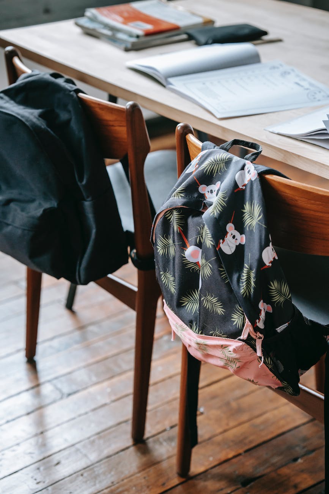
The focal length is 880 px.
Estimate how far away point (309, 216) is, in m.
1.421
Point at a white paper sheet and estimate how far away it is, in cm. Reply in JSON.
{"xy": [196, 59], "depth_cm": 203.1}
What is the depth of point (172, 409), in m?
2.102
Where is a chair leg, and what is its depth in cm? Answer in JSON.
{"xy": [143, 347], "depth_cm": 192.0}
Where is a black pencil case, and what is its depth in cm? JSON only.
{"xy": [225, 34], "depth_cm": 221.4}
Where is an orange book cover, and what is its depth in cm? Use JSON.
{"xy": [136, 19], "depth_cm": 234.2}
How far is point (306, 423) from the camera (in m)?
2.055
